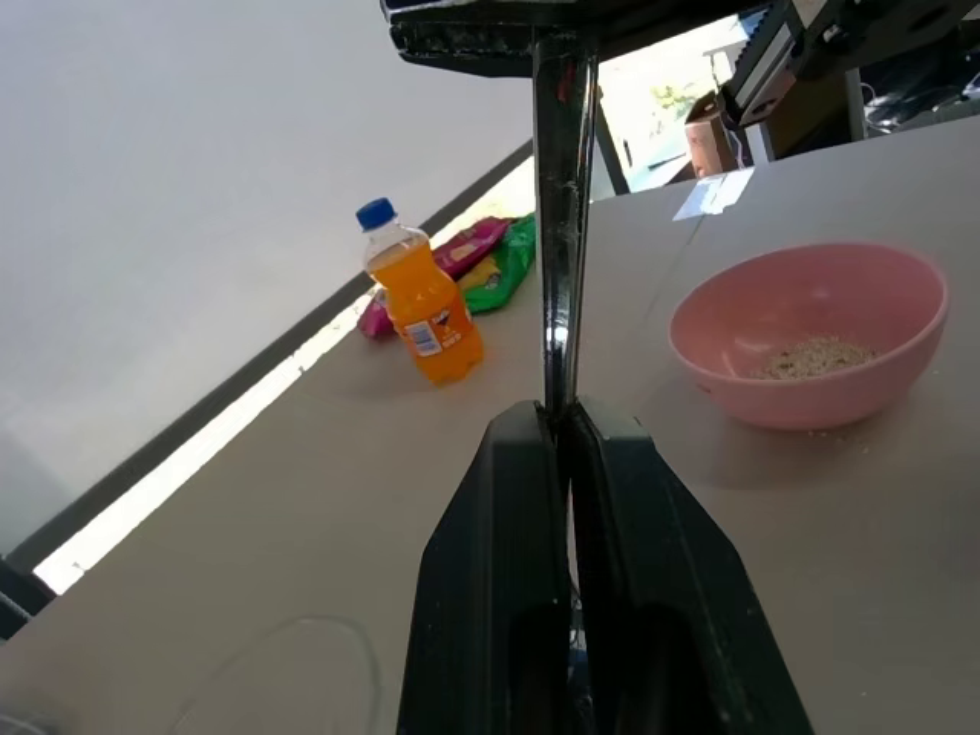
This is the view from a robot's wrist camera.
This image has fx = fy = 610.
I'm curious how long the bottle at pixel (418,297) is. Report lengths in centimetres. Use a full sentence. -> At its longest, the bottle at pixel (418,297) measures roughly 16.4 centimetres.
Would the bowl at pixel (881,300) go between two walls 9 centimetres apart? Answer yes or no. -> no
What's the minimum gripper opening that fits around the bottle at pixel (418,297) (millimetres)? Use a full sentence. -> The breadth of the bottle at pixel (418,297) is about 58 millimetres.
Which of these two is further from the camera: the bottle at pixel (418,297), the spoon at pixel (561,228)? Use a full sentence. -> Given the bottle at pixel (418,297) and the spoon at pixel (561,228), the farther one from the lens is the bottle.
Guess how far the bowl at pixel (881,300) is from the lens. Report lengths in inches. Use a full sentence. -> From the viewpoint of this photo, the bowl at pixel (881,300) is 12.7 inches away.
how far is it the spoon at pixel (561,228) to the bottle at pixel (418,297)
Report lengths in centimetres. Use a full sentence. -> A straight line from the spoon at pixel (561,228) to the bottle at pixel (418,297) would be 41.1 centimetres long.
